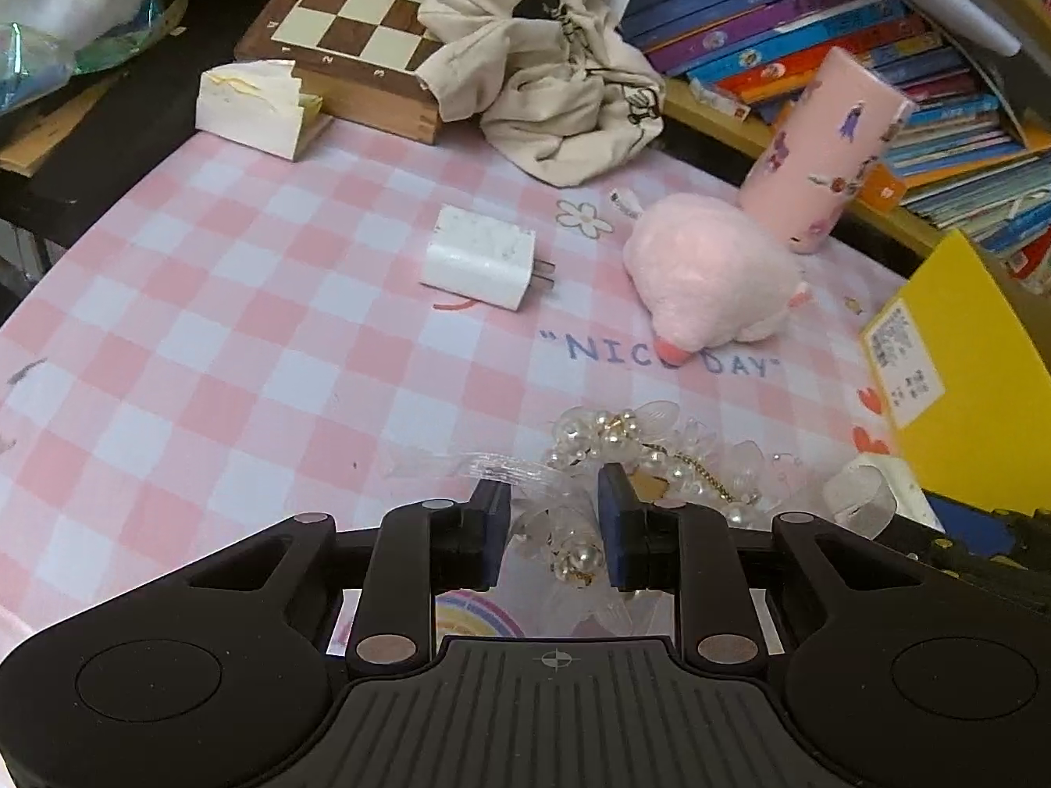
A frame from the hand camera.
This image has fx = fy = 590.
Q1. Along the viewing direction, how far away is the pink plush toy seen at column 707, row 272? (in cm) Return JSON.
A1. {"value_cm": 27.7}

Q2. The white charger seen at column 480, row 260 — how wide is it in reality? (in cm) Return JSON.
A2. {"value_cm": 4.4}

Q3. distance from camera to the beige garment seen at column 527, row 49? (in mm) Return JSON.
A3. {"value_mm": 342}

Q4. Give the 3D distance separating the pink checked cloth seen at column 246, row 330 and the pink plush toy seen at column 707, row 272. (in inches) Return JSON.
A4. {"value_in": 8.5}

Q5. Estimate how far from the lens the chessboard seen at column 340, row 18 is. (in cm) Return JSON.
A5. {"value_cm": 32.3}

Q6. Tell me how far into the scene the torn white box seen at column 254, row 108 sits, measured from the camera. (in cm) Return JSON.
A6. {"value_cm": 28.7}

